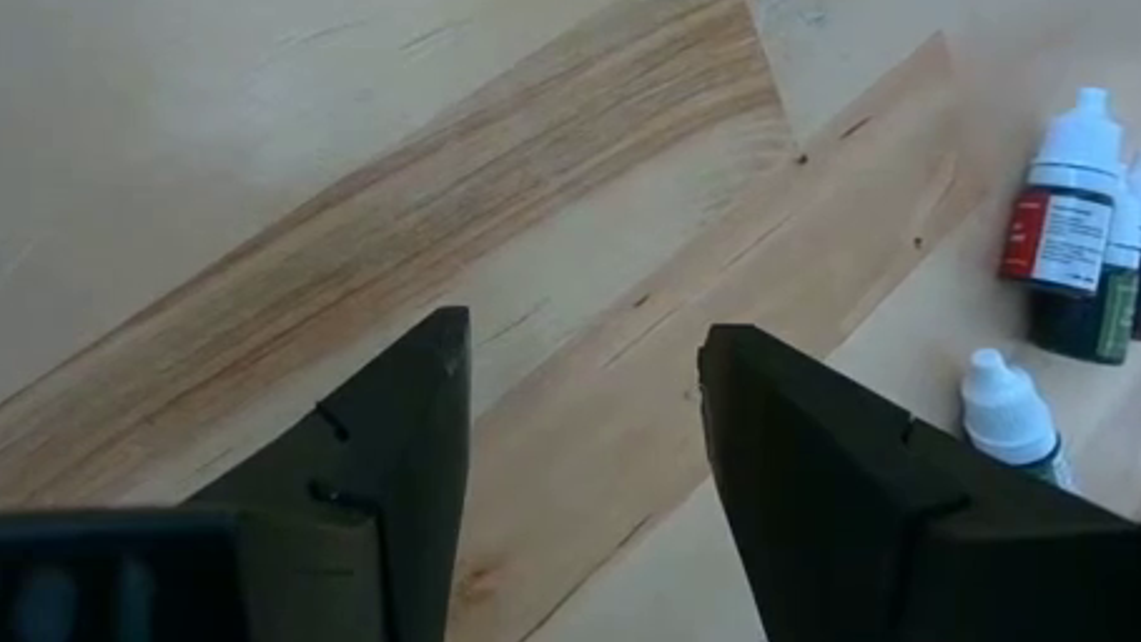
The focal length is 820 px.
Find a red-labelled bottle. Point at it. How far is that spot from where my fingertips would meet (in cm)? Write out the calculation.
Where the fingertips would meet: pixel (596, 348), depth ≈ 11.0 cm
Red-labelled bottle: pixel (1056, 234), depth ≈ 18.0 cm
Ahead = object depth − fingertip depth = 18.0 − 11.0 = 7.0 cm
Right of the fingertips ≈ 11.0 cm
Down from the fingertips ≈ -1.3 cm
Total distance = √(ahead² + right² + down²) = √(7.0² + 11.0² + (-1.3)²) = 13.1 cm
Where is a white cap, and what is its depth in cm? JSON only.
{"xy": [1011, 435], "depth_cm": 17.9}
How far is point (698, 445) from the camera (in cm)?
15.2
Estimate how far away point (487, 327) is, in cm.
12.7
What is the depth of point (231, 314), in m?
0.107
